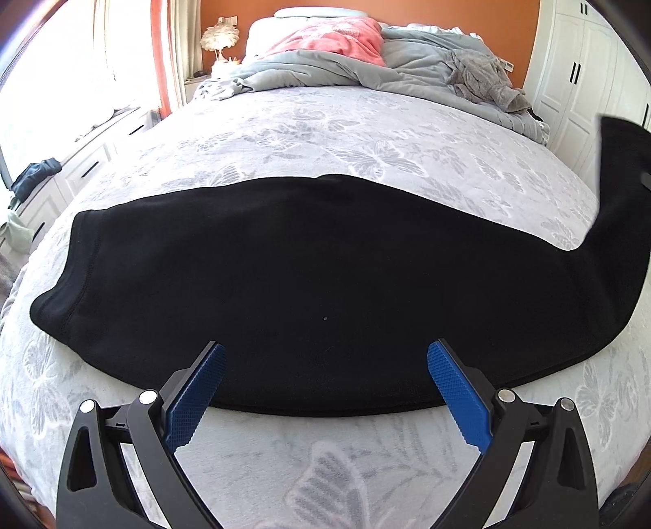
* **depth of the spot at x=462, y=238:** 24.2 cm
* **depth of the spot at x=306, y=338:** 16.9 cm
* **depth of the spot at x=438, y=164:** 38.6 cm
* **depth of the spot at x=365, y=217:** 24.2 cm
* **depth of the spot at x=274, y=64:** 69.2 cm
